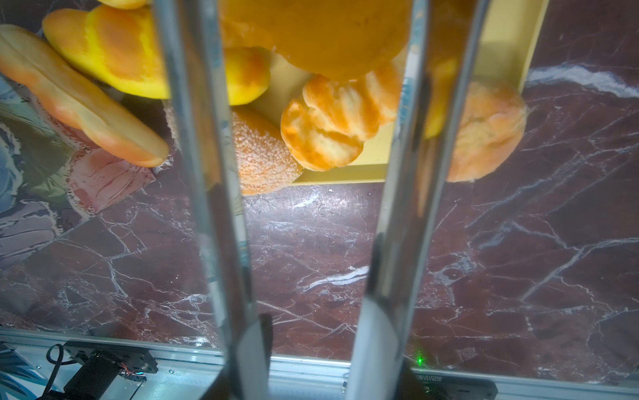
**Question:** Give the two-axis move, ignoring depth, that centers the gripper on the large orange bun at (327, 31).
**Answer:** To line the gripper up with the large orange bun at (327, 31), it should move 0.4 cm to the right and 10.3 cm up.

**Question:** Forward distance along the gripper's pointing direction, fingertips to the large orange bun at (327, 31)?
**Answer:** Along where the gripper points, the separation between its tips and the large orange bun at (327, 31) is 4.4 cm.

